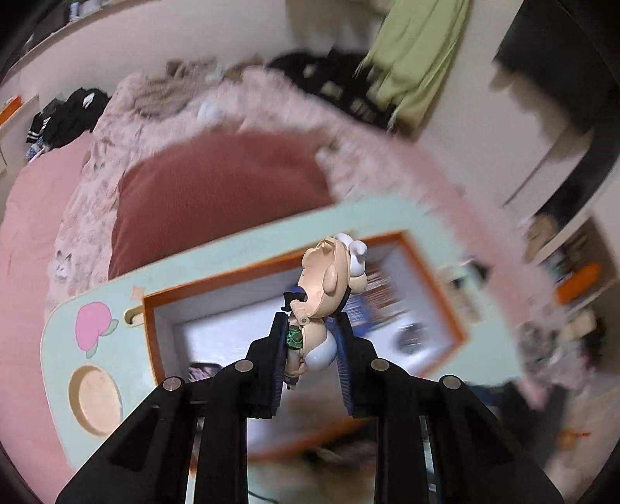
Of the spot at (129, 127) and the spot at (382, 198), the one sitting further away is the spot at (129, 127).
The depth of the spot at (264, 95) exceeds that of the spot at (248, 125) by 0.263 m.
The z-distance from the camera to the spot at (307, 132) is 0.508 m.
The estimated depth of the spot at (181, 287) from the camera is 0.154 m.
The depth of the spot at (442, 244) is 0.325 m.
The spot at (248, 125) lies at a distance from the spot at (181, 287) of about 0.386 m.
